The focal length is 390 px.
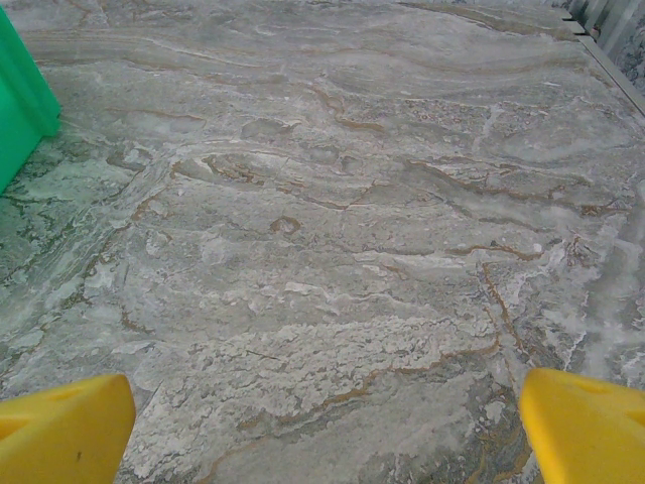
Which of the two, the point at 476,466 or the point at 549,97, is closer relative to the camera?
the point at 476,466

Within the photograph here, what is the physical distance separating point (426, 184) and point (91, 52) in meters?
0.269

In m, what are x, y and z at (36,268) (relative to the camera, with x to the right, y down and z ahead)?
(-0.132, 0.012, 0.179)

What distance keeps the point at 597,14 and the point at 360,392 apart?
0.444 meters

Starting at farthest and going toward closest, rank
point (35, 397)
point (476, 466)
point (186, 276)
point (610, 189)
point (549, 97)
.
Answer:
point (549, 97) → point (610, 189) → point (186, 276) → point (476, 466) → point (35, 397)

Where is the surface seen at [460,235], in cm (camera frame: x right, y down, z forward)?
(6.8, -0.4, 19.6)

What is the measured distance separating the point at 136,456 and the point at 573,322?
0.180m

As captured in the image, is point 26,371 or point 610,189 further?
point 610,189

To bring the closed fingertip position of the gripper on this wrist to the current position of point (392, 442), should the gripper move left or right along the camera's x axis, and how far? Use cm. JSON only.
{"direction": "right", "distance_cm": 2.3}

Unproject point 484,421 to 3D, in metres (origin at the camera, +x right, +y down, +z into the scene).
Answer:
(0.059, 0.066, 0.143)

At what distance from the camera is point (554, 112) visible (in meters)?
0.260

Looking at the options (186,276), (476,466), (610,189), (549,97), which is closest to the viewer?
(476,466)

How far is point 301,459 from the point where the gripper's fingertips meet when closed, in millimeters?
58

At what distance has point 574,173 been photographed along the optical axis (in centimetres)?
22.4

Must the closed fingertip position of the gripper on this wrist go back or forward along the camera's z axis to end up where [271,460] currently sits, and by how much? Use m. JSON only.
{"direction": "forward", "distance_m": 0.041}

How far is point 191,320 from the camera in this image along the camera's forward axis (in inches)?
6.51

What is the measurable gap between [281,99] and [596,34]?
0.331m

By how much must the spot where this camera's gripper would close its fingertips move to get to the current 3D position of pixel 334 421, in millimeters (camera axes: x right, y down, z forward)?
(3, 30, 49)

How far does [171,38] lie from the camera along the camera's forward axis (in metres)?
0.310

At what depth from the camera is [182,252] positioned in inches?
7.33

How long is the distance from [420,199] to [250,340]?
0.114m

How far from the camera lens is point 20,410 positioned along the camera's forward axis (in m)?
0.073

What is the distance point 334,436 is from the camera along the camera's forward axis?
0.140 meters

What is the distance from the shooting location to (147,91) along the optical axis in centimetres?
26.5

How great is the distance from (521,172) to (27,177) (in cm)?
27.5

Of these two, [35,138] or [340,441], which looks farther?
[35,138]

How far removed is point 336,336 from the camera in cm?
16.2
